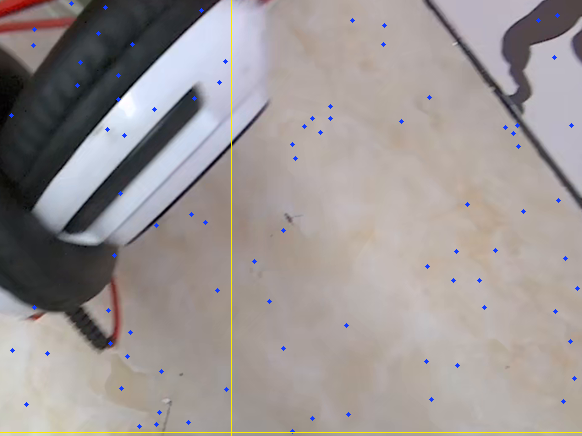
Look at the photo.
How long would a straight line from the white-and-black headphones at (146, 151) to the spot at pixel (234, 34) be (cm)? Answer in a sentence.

The distance of the white-and-black headphones at (146, 151) from the spot at pixel (234, 34) is about 3.9 centimeters.

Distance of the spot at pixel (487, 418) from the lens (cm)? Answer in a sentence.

The estimated depth of the spot at pixel (487, 418) from the camera is 53.6 centimeters.

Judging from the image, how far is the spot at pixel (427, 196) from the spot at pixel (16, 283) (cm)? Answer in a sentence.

As the crow flies, the spot at pixel (427, 196) to the spot at pixel (16, 283) is 46.9 centimeters.

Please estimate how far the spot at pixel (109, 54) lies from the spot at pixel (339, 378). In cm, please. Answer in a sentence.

The spot at pixel (339, 378) lies at a distance from the spot at pixel (109, 54) of about 36.6 centimeters.

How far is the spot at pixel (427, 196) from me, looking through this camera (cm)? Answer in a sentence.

Seen from the camera, the spot at pixel (427, 196) lies at a depth of 58.7 centimeters.

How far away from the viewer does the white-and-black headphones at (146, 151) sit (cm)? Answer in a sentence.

The distance from the camera to the white-and-black headphones at (146, 151) is 16.1 centimeters.

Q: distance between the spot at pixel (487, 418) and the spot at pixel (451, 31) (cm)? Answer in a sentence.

As the crow flies, the spot at pixel (487, 418) to the spot at pixel (451, 31) is 38.7 centimeters.

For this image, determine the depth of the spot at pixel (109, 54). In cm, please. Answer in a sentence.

The spot at pixel (109, 54) is at a depth of 15.2 centimeters.

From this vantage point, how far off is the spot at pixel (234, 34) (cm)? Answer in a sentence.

Seen from the camera, the spot at pixel (234, 34) lies at a depth of 16.8 centimeters.

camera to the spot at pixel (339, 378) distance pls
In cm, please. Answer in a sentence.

The spot at pixel (339, 378) is at a depth of 47.0 centimeters.

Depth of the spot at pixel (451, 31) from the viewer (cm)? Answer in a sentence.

The distance from the camera to the spot at pixel (451, 31) is 71.8 centimeters.

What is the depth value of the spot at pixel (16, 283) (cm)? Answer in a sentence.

The distance from the camera to the spot at pixel (16, 283) is 16.2 centimeters.

